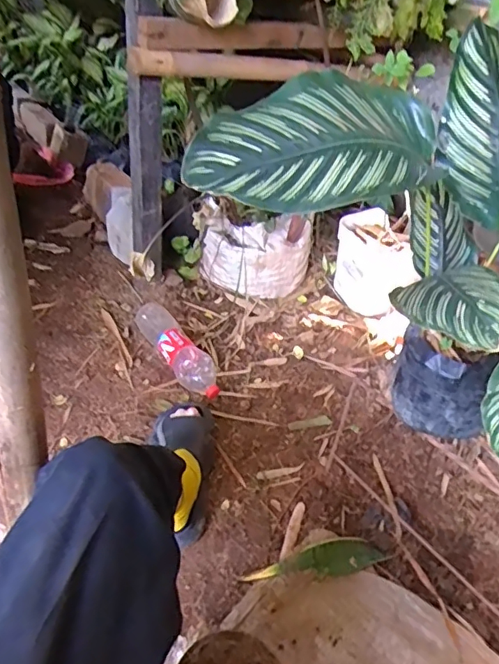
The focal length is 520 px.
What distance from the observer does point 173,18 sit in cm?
105.5

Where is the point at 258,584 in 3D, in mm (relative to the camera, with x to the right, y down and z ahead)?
(16, 418, 860)

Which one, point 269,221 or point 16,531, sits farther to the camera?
point 269,221

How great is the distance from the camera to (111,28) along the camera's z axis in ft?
6.22

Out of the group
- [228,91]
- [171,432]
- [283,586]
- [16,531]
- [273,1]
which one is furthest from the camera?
[228,91]

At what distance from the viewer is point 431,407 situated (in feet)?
2.45

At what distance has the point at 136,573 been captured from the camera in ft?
1.49

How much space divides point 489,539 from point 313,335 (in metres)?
0.64

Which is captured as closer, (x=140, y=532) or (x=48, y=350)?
(x=140, y=532)

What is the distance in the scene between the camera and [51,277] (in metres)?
1.49

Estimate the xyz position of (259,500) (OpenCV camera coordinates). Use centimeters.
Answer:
(2.0, 32.7, 100.8)

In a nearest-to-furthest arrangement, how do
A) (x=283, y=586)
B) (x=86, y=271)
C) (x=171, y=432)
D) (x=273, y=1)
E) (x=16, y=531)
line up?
(x=16, y=531) → (x=283, y=586) → (x=171, y=432) → (x=273, y=1) → (x=86, y=271)

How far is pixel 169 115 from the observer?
157.8 cm

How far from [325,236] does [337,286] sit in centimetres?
29.5

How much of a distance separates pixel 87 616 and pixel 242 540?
55.0 centimetres

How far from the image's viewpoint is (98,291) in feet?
4.78

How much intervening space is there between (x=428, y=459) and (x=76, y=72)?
184.8 cm

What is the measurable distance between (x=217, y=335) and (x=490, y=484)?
2.404 ft

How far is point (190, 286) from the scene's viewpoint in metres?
1.53

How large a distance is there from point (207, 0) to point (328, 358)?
83.6 cm

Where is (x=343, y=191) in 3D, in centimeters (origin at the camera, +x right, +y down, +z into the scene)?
(9.4, -14.0, 51.7)

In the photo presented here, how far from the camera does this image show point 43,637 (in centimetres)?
39.1

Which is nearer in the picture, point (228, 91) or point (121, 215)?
point (121, 215)
